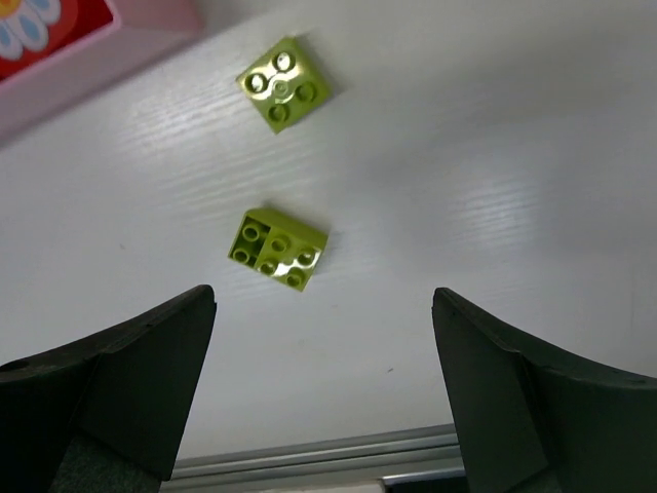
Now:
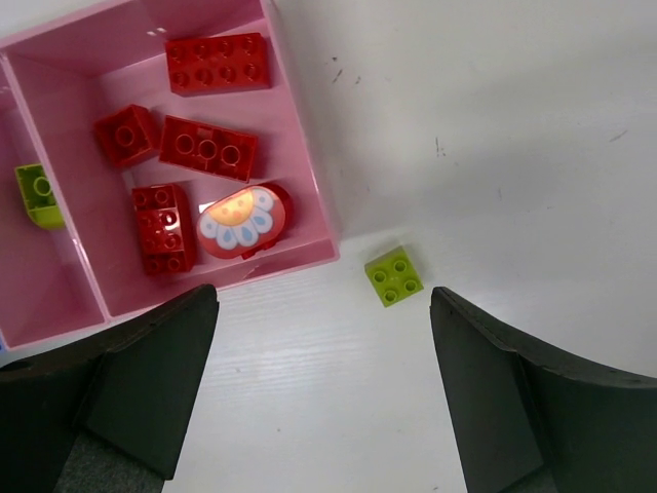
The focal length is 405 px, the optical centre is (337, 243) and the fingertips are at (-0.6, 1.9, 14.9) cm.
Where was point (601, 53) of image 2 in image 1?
out of view
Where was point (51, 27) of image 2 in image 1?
out of view
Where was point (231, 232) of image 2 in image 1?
[7, 29]
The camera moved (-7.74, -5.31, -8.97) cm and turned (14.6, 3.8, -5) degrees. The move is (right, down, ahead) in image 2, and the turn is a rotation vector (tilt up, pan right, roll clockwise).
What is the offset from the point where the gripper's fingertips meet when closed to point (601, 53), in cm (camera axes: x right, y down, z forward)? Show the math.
In image 1: out of view, so can't triangulate
Estimated depth: about 26.5 cm
Right of the camera: about 17.5 cm
Down from the camera: about -12.6 cm
From the fingertips = (right, down, depth) - fingertips = (17.5, -12.6, 26.5) - (-0.6, 1.9, 14.9) = (18.1, -14.5, 11.6) cm
Between the fingers? no
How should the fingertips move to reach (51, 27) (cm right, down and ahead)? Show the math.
In image 1: out of view, so can't triangulate
Estimated depth: about 20.9 cm
Right of the camera: about -15.0 cm
Down from the camera: about -11.3 cm
From the fingertips = (right, down, depth) - fingertips = (-15.0, -11.3, 20.9) - (-0.6, 1.9, 14.9) = (-14.4, -13.2, 6.0) cm
Between the fingers? no
